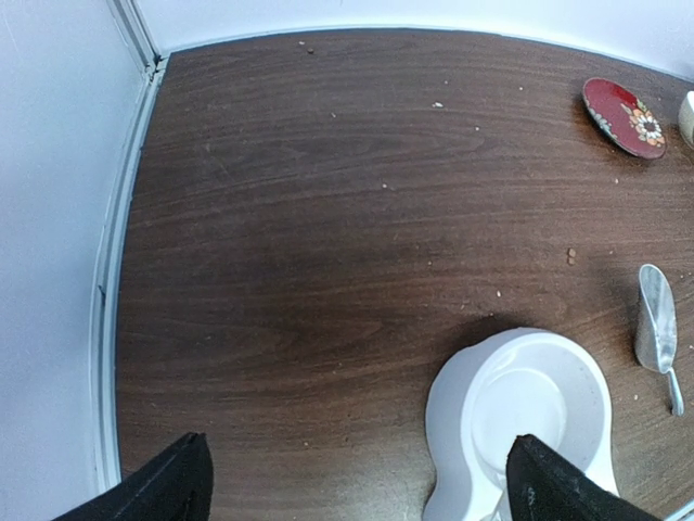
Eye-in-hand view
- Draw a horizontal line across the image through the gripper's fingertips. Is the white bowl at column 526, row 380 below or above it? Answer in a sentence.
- In the image, the white bowl at column 526, row 380 is above the gripper's fingertips.
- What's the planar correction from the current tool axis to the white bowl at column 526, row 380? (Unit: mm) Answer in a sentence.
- It's 145 mm to the right and 116 mm down.
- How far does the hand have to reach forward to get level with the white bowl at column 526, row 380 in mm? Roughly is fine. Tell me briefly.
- 158 mm from the fingertips.
